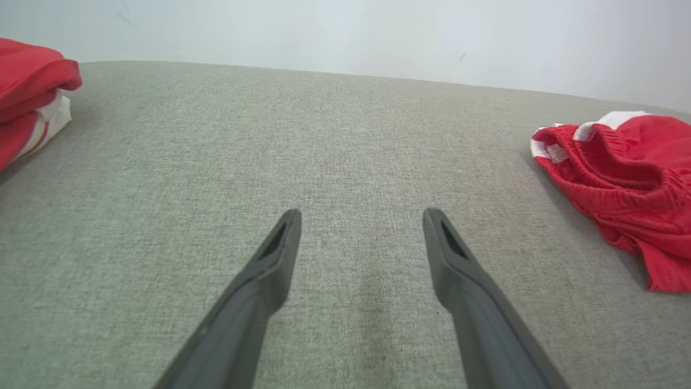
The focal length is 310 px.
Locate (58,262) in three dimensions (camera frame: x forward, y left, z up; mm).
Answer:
(149, 142, -33)

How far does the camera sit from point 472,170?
0.230m

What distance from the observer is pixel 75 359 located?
120 mm

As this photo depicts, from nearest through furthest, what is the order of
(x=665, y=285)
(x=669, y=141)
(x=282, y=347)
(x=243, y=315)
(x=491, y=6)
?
(x=243, y=315)
(x=282, y=347)
(x=665, y=285)
(x=669, y=141)
(x=491, y=6)

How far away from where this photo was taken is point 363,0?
50.1cm

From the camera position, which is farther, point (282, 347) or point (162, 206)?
point (162, 206)

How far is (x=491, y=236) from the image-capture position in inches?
7.21

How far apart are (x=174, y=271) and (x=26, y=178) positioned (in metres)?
0.129

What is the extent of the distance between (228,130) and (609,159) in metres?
0.277

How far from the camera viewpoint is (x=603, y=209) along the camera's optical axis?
0.185 metres

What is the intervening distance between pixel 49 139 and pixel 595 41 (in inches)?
31.78

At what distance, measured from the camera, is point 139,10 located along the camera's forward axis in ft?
1.582

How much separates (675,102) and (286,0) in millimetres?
848

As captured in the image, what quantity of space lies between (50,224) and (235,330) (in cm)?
16.9

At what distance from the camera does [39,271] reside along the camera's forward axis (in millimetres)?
144

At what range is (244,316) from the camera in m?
0.069

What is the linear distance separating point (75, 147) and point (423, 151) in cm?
25.2

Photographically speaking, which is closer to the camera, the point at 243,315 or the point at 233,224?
the point at 243,315

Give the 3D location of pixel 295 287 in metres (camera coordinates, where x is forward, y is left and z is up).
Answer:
(0.149, 0.024, -0.046)

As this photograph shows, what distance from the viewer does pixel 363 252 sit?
0.167 m

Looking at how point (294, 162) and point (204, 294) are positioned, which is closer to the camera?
point (204, 294)

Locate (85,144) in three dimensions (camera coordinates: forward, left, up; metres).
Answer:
(0.218, 0.183, 0.036)

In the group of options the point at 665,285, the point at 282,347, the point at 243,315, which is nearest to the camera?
the point at 243,315
